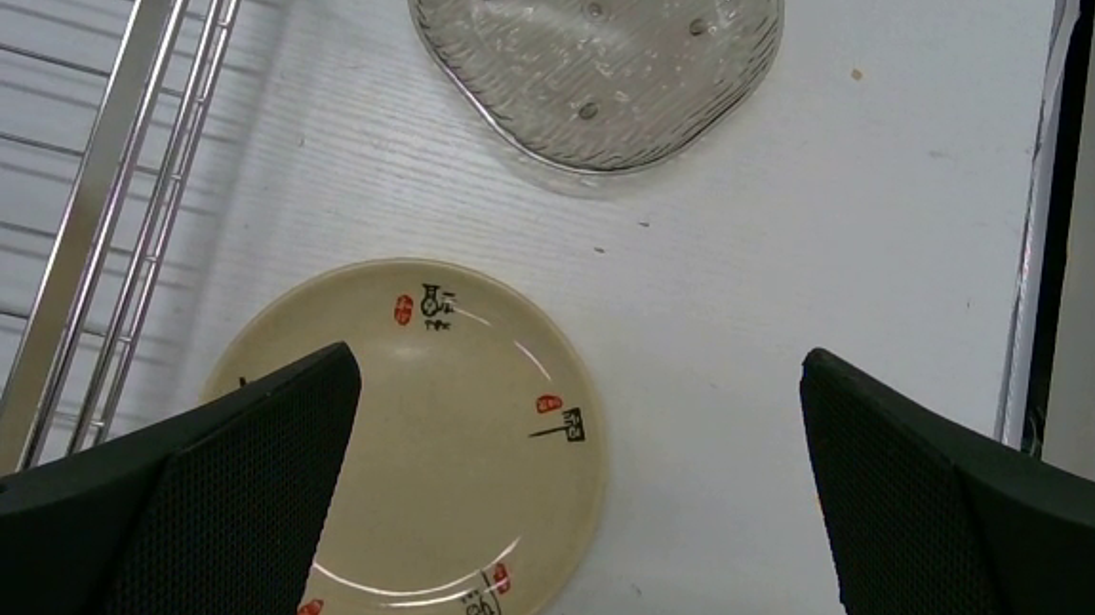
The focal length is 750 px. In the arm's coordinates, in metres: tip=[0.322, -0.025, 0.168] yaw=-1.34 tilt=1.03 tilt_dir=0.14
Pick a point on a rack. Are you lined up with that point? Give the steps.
Rack: pixel (162, 33)
Where the gripper would land if lowered straight down: (538, 371)
Offset right in the picture ≈ -0.107 m
Offset up in the picture ≈ 0.087 m
Picture right, in the arm's axes = (cos(yaw), sin(yaw)) = (cos(-1.34), sin(-1.34)) = (0.229, -0.973)
Picture up, in the arm's axes = (-sin(yaw), cos(yaw)) = (0.973, 0.229)
Move = offset right × picture right + offset up × picture up = -0.107 × (0.229, -0.973) + 0.087 × (0.973, 0.229) = (0.060, 0.124) m
Target = tip + move = (0.322, -0.025) + (0.060, 0.124) = (0.382, 0.099) m
Distance to move = √(0.060² + 0.124²) = 0.138 m
Lined up (within 0.02 m)? 0.138 ≥ 0.02, so no
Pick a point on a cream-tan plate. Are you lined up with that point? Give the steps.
Cream-tan plate: pixel (471, 480)
Where the gripper would land if lowered straight down: (538, 371)
Offset right in the picture ≈ -0.026 m
Offset up in the picture ≈ -0.043 m
Picture right, in the arm's axes = (cos(yaw), sin(yaw)) = (cos(-1.34), sin(-1.34)) = (0.229, -0.973)
Picture up, in the arm's axes = (-sin(yaw), cos(yaw)) = (0.973, 0.229)
Move = offset right × picture right + offset up × picture up = -0.026 × (0.229, -0.973) + (-0.043) × (0.973, 0.229) = (-0.048, 0.015) m
Target = tip + move = (0.322, -0.025) + (-0.048, 0.015) = (0.274, -0.010) m
Distance to move = √((-0.048)² + 0.015²) = 0.050 m
Lined up (within 0.02 m)? 0.050 ≥ 0.02, so no
